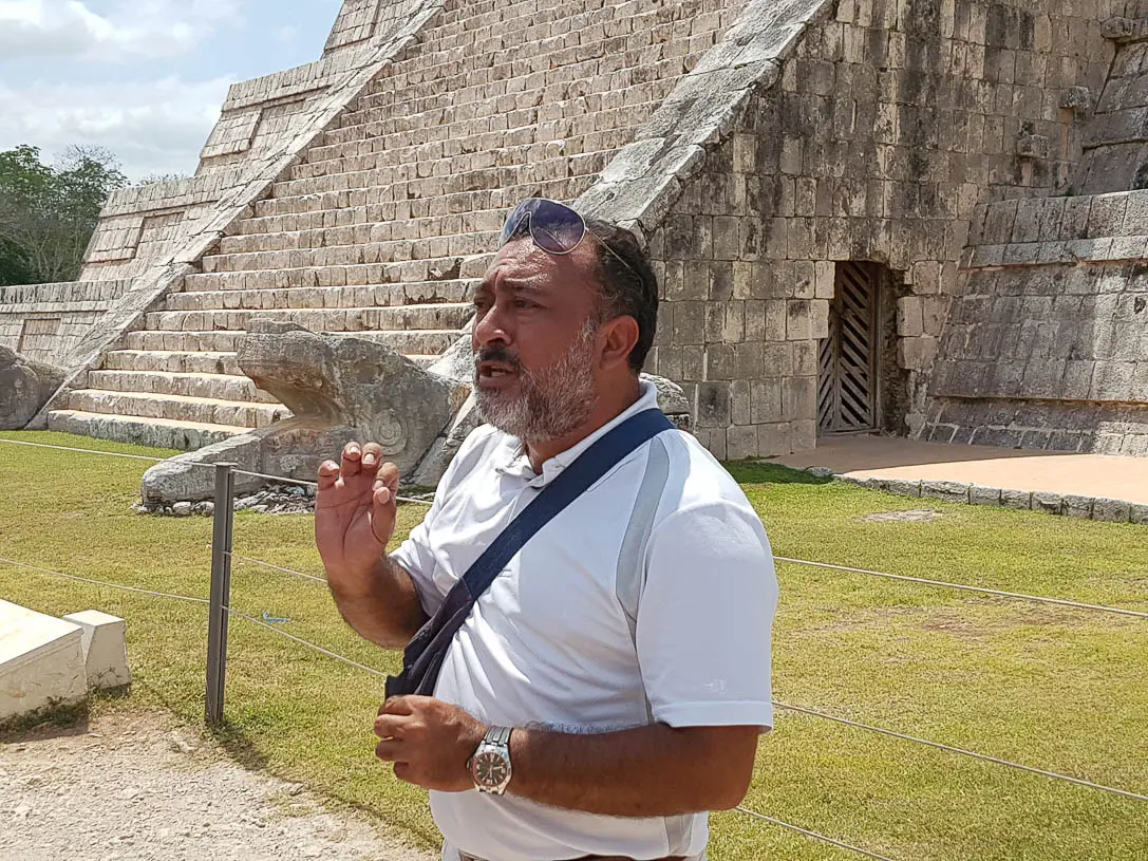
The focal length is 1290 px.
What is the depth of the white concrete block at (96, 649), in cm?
464.1
